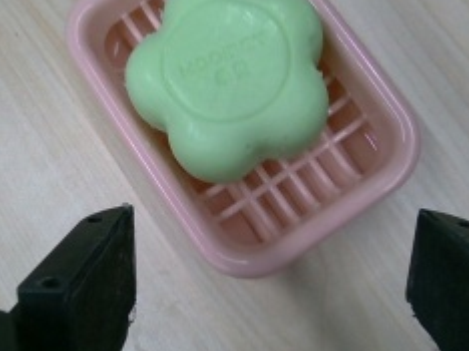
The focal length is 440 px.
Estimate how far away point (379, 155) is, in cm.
15.5
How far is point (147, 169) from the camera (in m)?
0.15
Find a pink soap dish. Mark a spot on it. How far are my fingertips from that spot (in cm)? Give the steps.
Where the fingertips would meet: pixel (264, 227), depth ≈ 11.2 cm
Pink soap dish: pixel (255, 219), depth ≈ 16.6 cm
Forward = object depth - fingertip depth = 16.6 - 11.2 = 5.4 cm
Right of the fingertips ≈ 0.1 cm
Down from the fingertips ≈ 0.0 cm
Straight-line distance = sqrt(forward^2 + right^2 + down^2) = sqrt(5.4^2 + 0.1^2 + 0.0^2) = 5.4 cm
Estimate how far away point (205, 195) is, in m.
0.16
